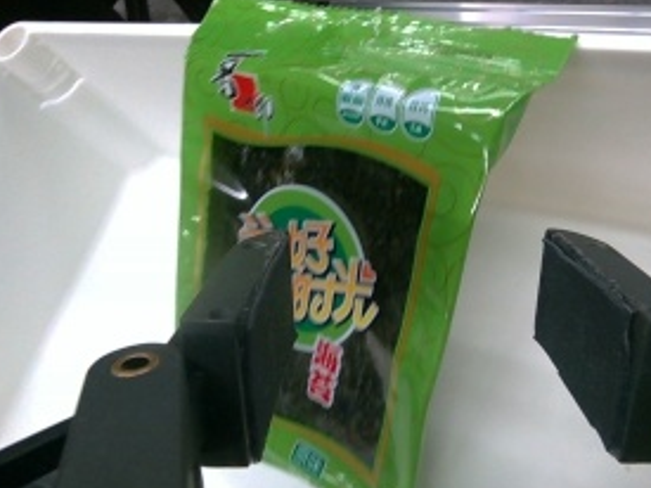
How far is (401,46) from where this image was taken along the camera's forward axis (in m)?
0.140

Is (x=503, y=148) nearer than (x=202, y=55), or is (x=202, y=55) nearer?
(x=503, y=148)

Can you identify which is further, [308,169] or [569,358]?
[308,169]

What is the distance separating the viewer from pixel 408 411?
139 millimetres

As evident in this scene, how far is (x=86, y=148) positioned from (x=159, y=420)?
0.225m

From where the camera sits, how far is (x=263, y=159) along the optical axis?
0.520 feet

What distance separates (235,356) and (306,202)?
0.281 ft

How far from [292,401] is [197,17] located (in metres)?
1.490

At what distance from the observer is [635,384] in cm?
6.8

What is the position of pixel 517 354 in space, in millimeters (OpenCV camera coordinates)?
(66, 38, 169)

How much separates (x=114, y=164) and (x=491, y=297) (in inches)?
7.67

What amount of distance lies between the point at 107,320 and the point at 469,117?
20.0 centimetres

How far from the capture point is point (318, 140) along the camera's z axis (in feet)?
0.471

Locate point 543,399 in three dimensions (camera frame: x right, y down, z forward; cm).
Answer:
(7.1, 5.1, 16.1)

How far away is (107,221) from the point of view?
271mm

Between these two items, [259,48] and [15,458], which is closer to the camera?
[15,458]

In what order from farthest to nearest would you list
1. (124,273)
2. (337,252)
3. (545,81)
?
1. (124,273)
2. (337,252)
3. (545,81)

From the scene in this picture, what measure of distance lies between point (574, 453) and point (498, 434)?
24 millimetres

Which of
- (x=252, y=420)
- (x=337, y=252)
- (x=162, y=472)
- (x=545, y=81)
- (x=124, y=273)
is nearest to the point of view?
(x=162, y=472)

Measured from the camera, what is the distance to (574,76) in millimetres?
126

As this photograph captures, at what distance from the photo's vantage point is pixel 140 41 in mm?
195

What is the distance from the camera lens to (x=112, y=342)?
0.803 ft

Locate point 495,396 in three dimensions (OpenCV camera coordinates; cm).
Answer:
(5.8, 5.2, 16.7)
